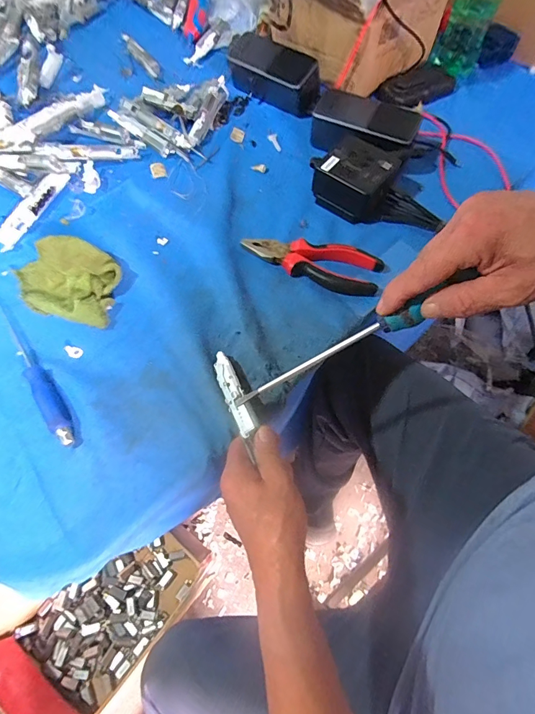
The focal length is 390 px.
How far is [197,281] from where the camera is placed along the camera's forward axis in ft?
1.426

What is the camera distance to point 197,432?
0.369 m

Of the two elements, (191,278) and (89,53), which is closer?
(191,278)

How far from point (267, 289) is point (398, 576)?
34.5 cm

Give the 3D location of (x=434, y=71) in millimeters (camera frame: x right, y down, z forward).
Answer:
(243, -415, 584)

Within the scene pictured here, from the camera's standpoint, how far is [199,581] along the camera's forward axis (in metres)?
0.855

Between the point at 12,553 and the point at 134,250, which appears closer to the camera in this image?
the point at 12,553

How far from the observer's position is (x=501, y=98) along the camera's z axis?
23.27 inches

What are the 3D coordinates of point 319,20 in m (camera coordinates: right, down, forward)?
(0.070, -0.448, 0.539)

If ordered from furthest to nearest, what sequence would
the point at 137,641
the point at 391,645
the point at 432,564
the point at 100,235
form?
the point at 137,641 > the point at 100,235 > the point at 432,564 > the point at 391,645

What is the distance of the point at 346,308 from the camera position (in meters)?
0.427

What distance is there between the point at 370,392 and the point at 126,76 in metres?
0.612

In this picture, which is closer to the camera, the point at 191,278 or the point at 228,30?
the point at 191,278

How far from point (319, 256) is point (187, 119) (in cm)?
28.9

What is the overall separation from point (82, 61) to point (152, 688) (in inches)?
35.05

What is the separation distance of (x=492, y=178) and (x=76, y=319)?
0.532m

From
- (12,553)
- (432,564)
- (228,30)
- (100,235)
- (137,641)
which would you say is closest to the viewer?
(12,553)

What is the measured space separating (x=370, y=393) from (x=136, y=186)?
0.428 metres

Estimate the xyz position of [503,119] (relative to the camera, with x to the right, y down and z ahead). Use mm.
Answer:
(347, -349, 588)

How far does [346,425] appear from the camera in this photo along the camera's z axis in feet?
1.919

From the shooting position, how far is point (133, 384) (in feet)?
1.265

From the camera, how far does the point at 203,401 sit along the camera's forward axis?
14.98 inches

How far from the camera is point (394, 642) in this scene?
376 mm
